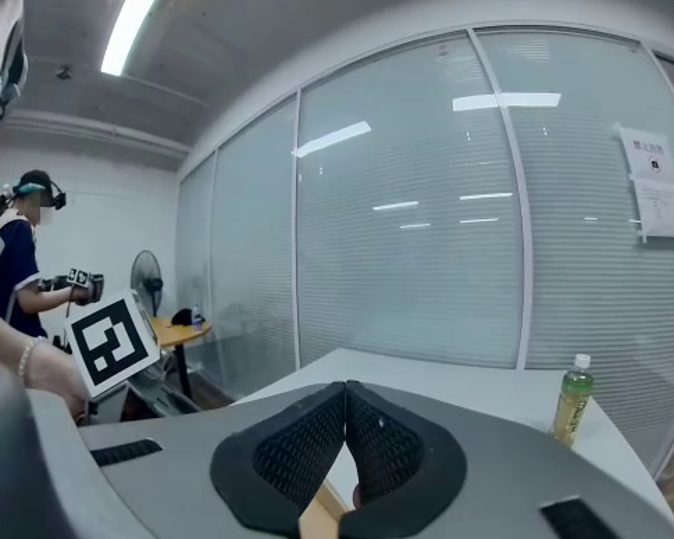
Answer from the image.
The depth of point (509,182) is 2.1 ft.
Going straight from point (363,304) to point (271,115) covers 4.8 ft.
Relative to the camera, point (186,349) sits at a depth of 6.9 ft.
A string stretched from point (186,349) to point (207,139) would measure 7.8 ft.
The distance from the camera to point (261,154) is 4.4 ft.
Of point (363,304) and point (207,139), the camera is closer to point (363,304).
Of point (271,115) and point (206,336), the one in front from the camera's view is point (271,115).
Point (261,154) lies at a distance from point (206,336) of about 5.5 ft.
